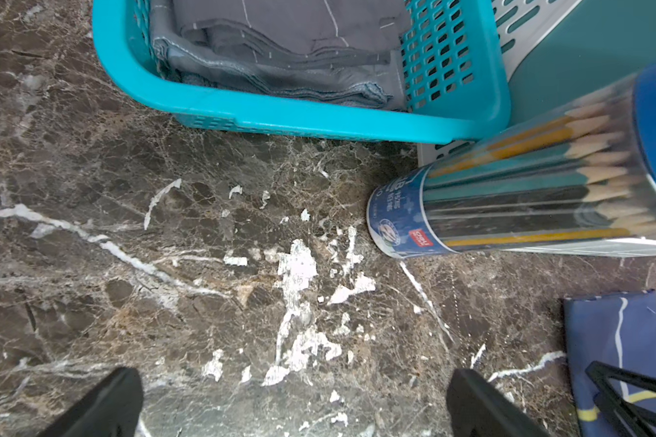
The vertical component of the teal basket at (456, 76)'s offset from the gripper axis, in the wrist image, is 5.3 centimetres up.
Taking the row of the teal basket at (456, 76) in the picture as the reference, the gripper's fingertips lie below it.
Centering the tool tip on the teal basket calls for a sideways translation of 12.4 centimetres right.
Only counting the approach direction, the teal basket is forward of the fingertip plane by 20.3 centimetres.
